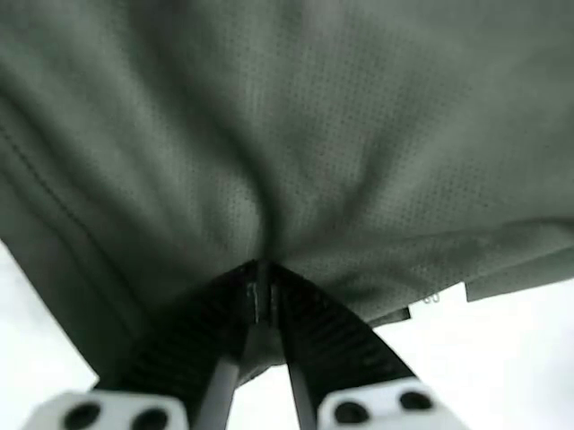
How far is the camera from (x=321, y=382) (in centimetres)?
8.2

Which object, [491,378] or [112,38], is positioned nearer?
[112,38]

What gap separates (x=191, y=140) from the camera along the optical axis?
119mm

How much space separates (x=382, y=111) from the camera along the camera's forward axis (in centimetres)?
11.6

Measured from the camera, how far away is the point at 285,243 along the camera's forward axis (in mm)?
132

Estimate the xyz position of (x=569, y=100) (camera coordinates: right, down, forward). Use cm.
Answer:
(8.5, -3.4, 12.1)

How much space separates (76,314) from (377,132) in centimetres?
10.6

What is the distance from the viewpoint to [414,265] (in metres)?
0.131

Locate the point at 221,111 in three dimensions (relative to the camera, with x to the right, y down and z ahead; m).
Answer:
(-0.018, -0.029, 0.115)

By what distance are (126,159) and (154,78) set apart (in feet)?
0.082

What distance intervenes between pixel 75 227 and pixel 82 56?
0.051 meters

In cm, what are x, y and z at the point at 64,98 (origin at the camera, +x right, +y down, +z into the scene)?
(-6.1, -3.2, 11.2)

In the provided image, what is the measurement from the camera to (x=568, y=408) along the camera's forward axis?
143 mm

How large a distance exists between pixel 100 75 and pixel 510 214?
0.129 meters

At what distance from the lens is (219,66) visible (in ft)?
0.354

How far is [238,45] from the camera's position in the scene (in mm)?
104

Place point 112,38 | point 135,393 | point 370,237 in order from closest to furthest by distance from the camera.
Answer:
point 135,393, point 112,38, point 370,237

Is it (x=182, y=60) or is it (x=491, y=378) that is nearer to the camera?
(x=182, y=60)

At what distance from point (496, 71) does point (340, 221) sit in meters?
0.062

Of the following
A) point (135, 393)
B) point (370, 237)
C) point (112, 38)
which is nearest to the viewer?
point (135, 393)

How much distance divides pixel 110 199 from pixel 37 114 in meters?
0.030

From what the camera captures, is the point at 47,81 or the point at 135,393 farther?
the point at 47,81

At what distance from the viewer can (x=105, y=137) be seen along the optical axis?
0.117 metres
